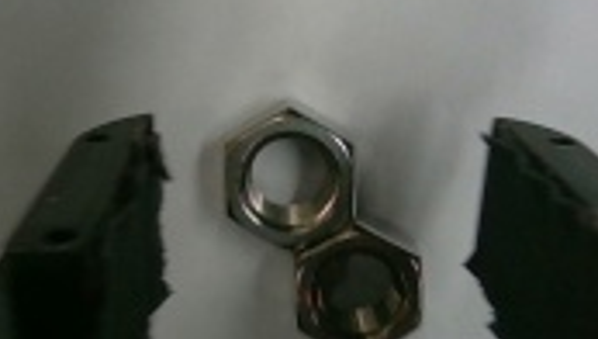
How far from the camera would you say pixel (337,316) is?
The range from the camera to pixel (337,316) is 0.123 m.
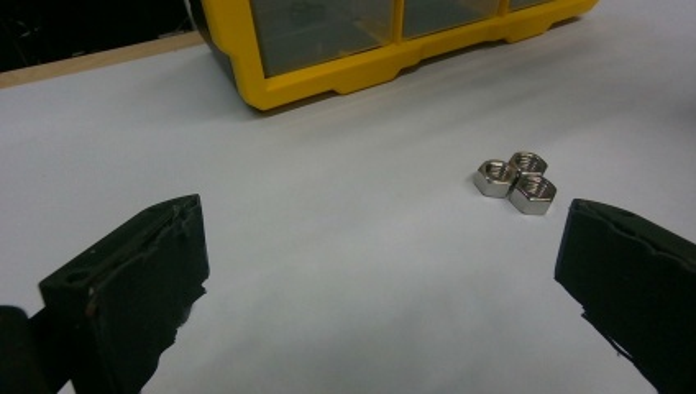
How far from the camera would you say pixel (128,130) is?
The range from the camera to pixel (128,130) is 0.265 m.
